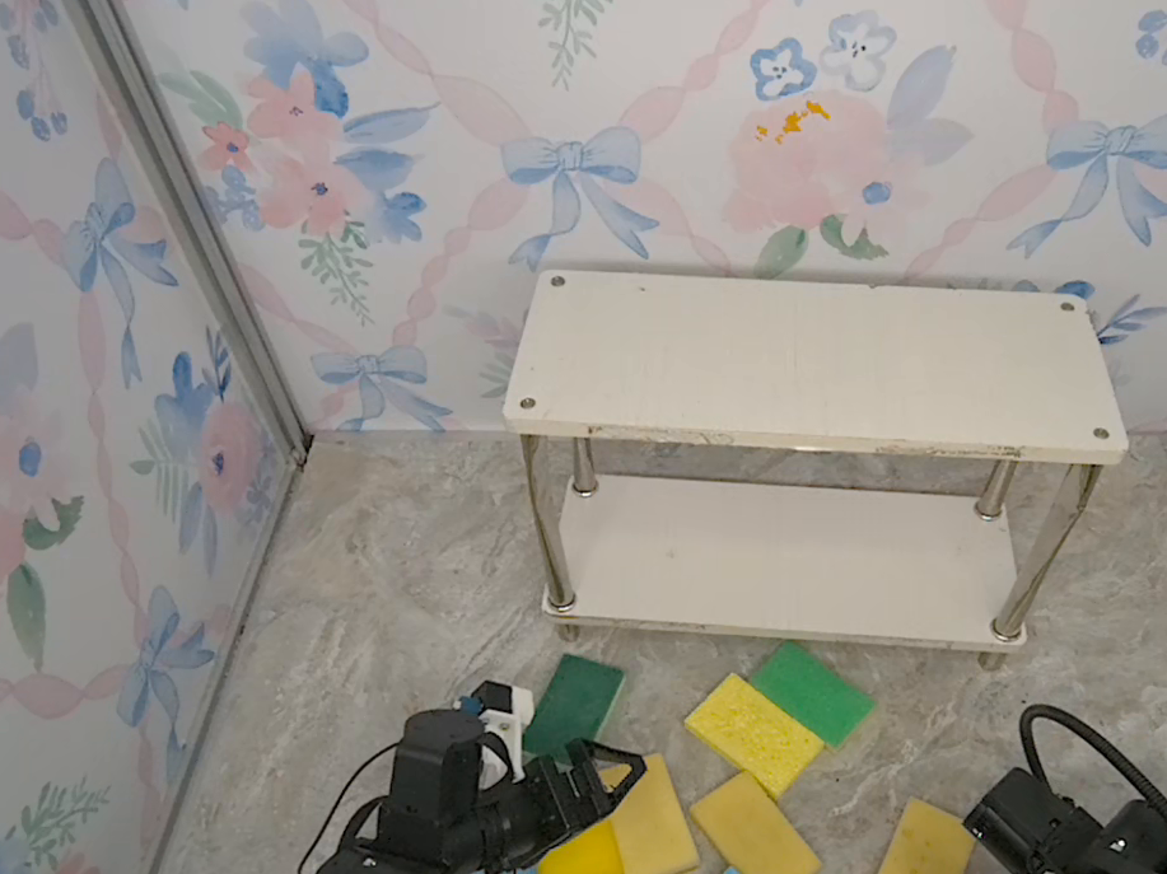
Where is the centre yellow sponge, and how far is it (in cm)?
(738, 818), 90.0 cm
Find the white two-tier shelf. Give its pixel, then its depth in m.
(691, 452), 1.219 m
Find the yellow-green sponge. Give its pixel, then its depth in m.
(757, 735), 0.947 m
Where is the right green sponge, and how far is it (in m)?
(834, 710), 0.965 m
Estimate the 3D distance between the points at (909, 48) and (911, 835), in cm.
74.2
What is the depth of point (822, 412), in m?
0.770
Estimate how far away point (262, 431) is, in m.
1.203
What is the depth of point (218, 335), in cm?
108.5
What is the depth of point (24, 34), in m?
0.774
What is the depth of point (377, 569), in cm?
110.5
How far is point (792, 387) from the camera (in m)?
0.788
